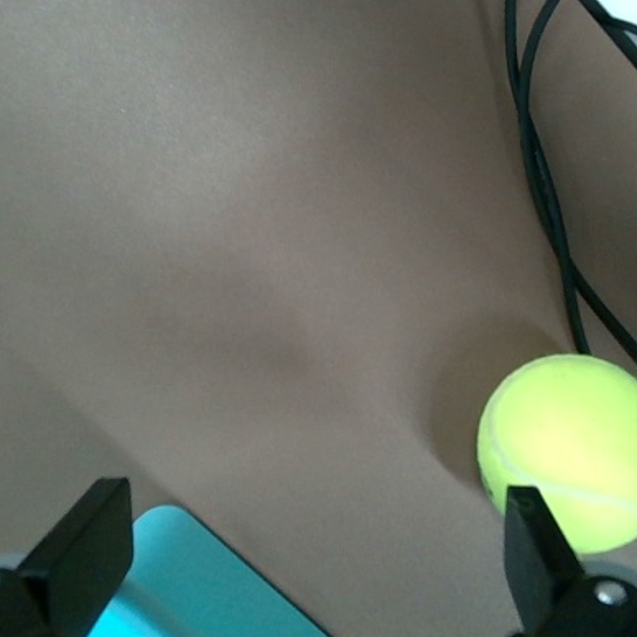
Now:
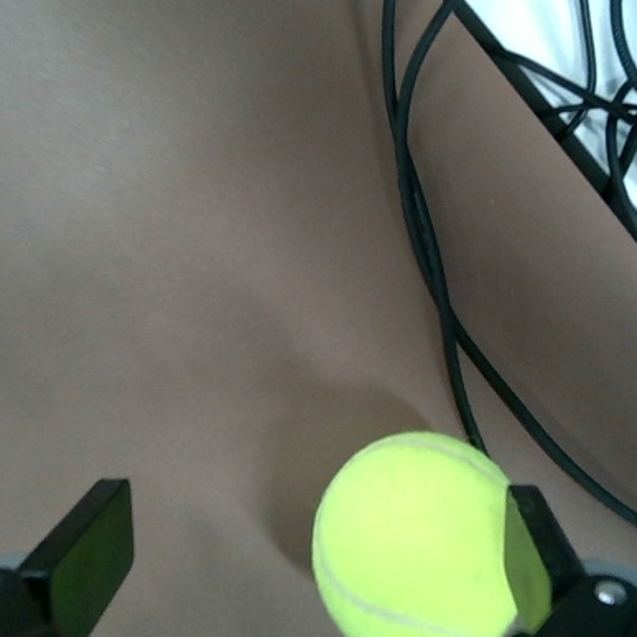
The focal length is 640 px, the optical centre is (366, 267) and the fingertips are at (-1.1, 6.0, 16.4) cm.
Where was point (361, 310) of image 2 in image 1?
[488, 258]
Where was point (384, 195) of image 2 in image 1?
[506, 154]
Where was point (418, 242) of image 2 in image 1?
[539, 196]
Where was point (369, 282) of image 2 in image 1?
[495, 233]
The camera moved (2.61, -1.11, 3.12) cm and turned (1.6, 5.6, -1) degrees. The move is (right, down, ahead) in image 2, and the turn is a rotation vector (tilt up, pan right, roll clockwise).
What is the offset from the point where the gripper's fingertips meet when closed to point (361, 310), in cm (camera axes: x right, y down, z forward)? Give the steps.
In image 1: (488, 258)
Lens distortion: small
With the camera's turn undone = (488, 258) rotated by (-1.6, -5.6, 1) degrees = (424, 277)
Disparity in x = 424 - 361 = 63 px
Pixels from centre = 424 - 366 = 58 px
Depth = (focal length * move right - pixels from centre * move ahead) / disparity = (640 * 2.61 - 58 * 3.12) / 63 = (1670.4 - 180.96) / 63 = 1489.44 / 63 = 23.6 cm
Right of the camera = (x - centre x) * depth / focal length = (361 - 366) * 23.6 / 640 = -0.2 cm
Down from the camera = (y - centre y) * depth / focal length = (310 - 267) * 23.6 / 640 = 1.6 cm
From the fingertips = (right, down, depth) - fingertips = (-0.2, 1.6, 23.6) - (-1.1, 6.0, 16.4) = (0.9, -4.4, 7.2) cm
Between the fingers? no
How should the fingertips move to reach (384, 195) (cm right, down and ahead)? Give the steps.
In image 1: (506, 154)
Lens distortion: small
With the camera's turn undone = (506, 154) rotated by (-1.6, -5.6, 1) degrees = (443, 176)
Disparity in x = 443 - 384 = 59 px
Pixels from centre = 443 - 366 = 77 px
Depth = (focal length * move right - pixels from centre * move ahead) / disparity = (640 * 2.61 - 77 * 3.12) / 59 = (1670.4 - 240.24) / 59 = 1430.16 / 59 = 24.2 cm
Right of the camera = (x - centre x) * depth / focal length = (384 - 366) * 24.2 / 640 = 0.7 cm
Down from the camera = (y - centre y) * depth / focal length = (195 - 267) * 24.2 / 640 = -2.7 cm
From the fingertips = (right, down, depth) - fingertips = (0.7, -2.7, 24.2) - (-1.1, 6.0, 16.4) = (1.8, -8.7, 7.8) cm
Between the fingers? no
